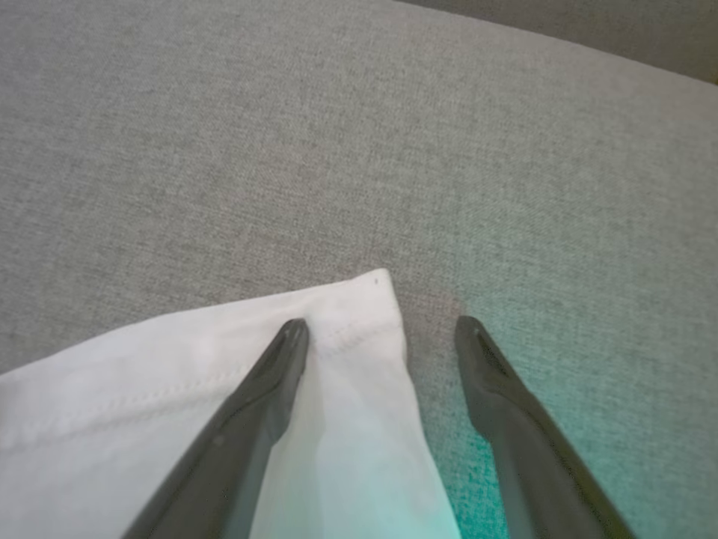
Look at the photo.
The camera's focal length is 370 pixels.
Do you think point (x=50, y=29) or point (x=343, y=165) is closer to the camera? Reply in plain English. The nearer to the camera, of point (x=50, y=29) and point (x=343, y=165), is point (x=343, y=165).
What's the length of the vector from point (x=511, y=52) to point (x=545, y=116)? A rough figure will do. Reply in plain English. Going straight from point (x=511, y=52) to point (x=545, y=116) covers 3 cm.
Could you check if point (x=302, y=137) is closer to the camera than 9.2 cm? (Y/N) N
Which is nearest the camera out of point (x=20, y=209) and point (x=511, y=52)? Reply in plain English. Measured from the camera, the closer of point (x=20, y=209) and point (x=511, y=52) is point (x=20, y=209).
Quick one: depth of point (x=330, y=153)? A rough figure will do. Reply in plain English. Relative to the camera, point (x=330, y=153) sits at a depth of 12 cm.
Report the depth value at point (x=545, y=116). A rough figure will do. Reply in plain English. Along the camera's viewing axis, point (x=545, y=116) is 13 cm out.
